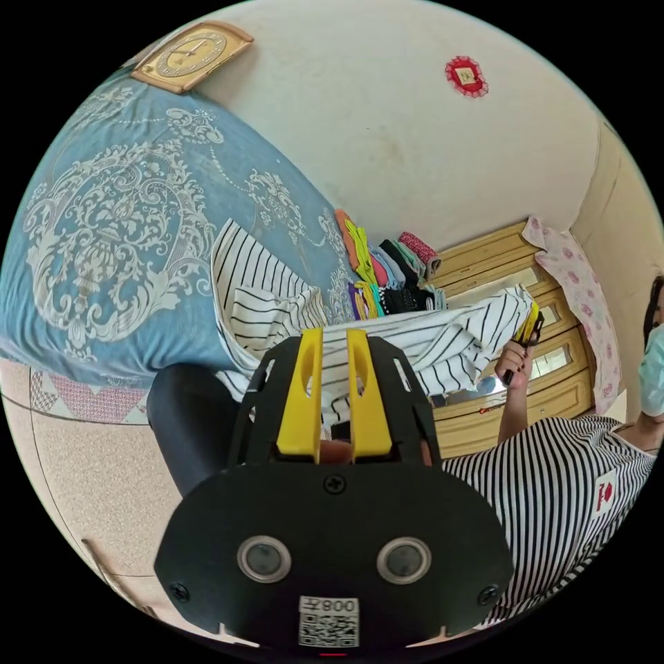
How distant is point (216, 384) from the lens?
27.1 cm

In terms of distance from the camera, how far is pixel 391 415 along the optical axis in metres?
0.07

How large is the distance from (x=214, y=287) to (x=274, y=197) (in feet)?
1.63

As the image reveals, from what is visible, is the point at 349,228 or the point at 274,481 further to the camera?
the point at 349,228

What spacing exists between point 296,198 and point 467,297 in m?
1.75

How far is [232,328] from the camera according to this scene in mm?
304

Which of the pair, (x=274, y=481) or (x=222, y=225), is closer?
(x=274, y=481)

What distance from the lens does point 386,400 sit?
0.08 meters

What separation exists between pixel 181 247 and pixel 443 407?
2.08 m

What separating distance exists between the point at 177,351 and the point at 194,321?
0.05 metres

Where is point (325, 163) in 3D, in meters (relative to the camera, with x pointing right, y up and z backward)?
(-0.060, 1.006, -0.845)

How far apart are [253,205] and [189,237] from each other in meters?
0.27

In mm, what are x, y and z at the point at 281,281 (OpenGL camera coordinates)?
(-139, 142, -468)

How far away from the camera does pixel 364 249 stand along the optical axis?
1.09 metres

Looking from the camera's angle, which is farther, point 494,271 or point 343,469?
point 494,271

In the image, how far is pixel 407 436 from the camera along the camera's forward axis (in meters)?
0.06

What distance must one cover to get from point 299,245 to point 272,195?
8.66 inches

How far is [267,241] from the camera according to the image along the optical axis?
0.47 metres

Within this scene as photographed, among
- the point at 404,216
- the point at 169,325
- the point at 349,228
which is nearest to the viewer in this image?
the point at 169,325

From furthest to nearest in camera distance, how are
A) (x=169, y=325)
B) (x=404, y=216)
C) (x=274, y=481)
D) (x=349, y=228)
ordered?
1. (x=404, y=216)
2. (x=349, y=228)
3. (x=169, y=325)
4. (x=274, y=481)

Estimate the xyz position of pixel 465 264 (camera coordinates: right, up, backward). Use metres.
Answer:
(1.310, 0.741, -1.619)

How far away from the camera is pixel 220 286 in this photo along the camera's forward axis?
12.18 inches

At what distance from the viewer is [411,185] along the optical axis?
1.04 metres
